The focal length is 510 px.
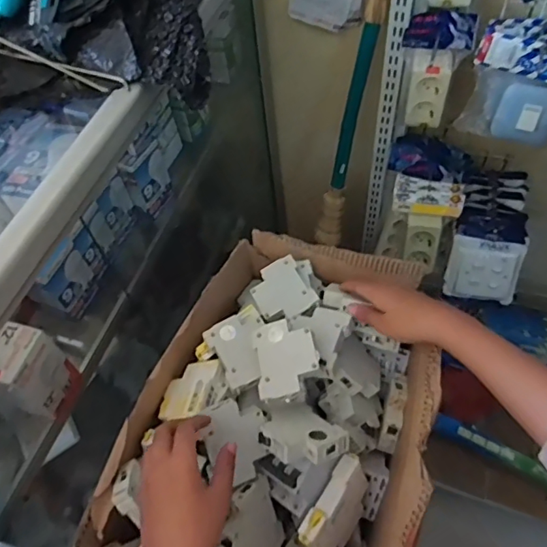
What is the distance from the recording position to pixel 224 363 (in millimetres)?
560

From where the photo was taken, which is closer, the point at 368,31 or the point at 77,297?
the point at 77,297

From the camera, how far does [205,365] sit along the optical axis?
1.920ft

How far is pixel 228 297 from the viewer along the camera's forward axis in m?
0.66

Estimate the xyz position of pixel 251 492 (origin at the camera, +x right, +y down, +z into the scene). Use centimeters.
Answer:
(-2.2, 21.3, 52.6)

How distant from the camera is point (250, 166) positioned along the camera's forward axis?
113.2cm

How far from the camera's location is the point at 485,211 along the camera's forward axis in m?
0.89

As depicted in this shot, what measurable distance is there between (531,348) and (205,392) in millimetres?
985

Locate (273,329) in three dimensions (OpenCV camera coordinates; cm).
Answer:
(-0.1, 5.7, 54.1)

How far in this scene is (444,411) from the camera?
1224 millimetres

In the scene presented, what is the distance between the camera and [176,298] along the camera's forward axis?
1.10 meters

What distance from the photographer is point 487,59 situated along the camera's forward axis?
0.66 metres

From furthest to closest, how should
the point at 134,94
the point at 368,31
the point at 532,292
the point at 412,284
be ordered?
1. the point at 532,292
2. the point at 368,31
3. the point at 412,284
4. the point at 134,94

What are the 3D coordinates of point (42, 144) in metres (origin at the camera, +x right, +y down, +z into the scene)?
(-0.287, -0.161, 0.612)

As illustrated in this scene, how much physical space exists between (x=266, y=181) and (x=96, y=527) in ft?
2.81

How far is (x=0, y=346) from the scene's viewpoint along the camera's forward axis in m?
0.54

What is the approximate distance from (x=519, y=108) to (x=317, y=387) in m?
0.47

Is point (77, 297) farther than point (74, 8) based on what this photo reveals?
Yes

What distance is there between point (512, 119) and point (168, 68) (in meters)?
0.48

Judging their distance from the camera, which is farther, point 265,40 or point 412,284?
point 265,40

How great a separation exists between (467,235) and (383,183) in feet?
0.84

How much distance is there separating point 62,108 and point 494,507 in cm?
121.2

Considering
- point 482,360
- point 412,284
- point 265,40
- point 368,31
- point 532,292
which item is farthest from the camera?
point 532,292
